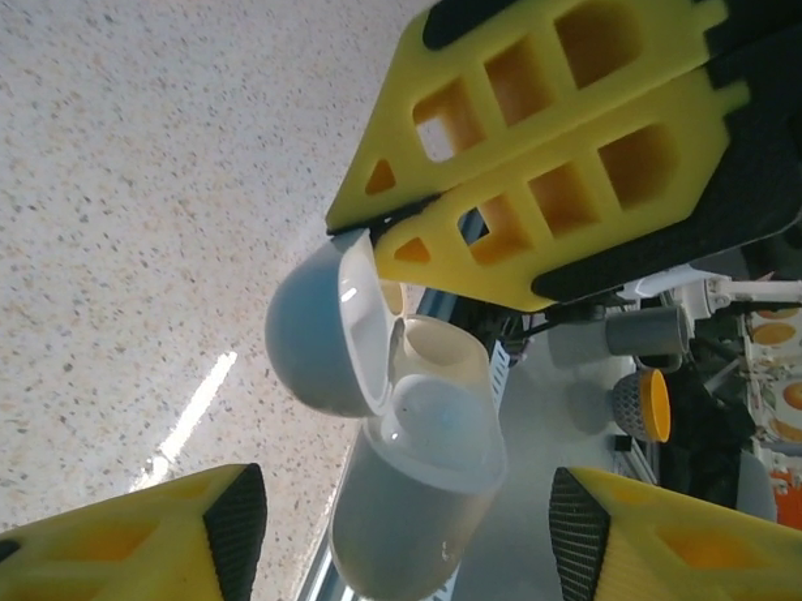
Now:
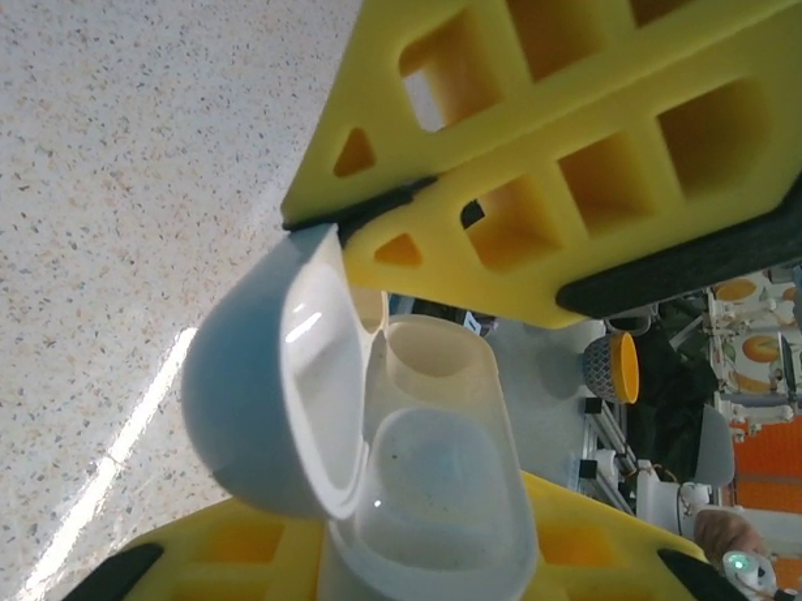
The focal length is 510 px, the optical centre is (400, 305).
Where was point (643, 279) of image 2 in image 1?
moved
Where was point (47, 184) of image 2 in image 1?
[126, 209]
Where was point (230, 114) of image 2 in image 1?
[282, 150]
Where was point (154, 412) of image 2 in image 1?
[205, 419]
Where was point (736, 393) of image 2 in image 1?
[777, 441]
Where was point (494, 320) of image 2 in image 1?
[522, 351]
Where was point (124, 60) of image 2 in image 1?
[195, 103]
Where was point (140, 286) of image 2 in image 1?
[198, 302]
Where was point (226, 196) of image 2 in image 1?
[276, 224]
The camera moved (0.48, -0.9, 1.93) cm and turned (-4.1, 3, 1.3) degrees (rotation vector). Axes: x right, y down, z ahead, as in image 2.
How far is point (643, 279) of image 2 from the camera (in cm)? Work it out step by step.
Same point in image 1: it moved, so can't triangulate
Depth ≈ 6.0 cm
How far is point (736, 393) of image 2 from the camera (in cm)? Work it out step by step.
Same point in image 1: (777, 441)
Lens distortion: small
Without the rotation = (777, 441) rotated by (4.1, -3, -1.3) degrees = (734, 391)
Parallax in x = 734 - 736 = -2 px, too small to triangulate
Depth ≈ 351.4 cm
